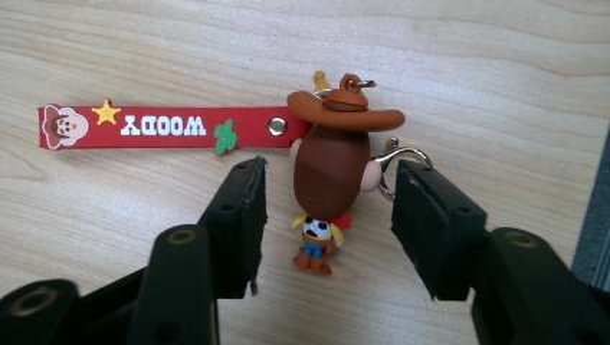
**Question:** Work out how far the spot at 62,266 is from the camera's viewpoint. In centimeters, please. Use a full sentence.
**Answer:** The spot at 62,266 sits 13.6 centimeters from the camera.

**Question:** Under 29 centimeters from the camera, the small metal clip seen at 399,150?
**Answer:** yep

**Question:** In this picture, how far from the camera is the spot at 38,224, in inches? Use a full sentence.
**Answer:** The spot at 38,224 has a depth from the camera of 5.4 inches.

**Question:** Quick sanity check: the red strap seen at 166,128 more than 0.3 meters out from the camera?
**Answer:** nope

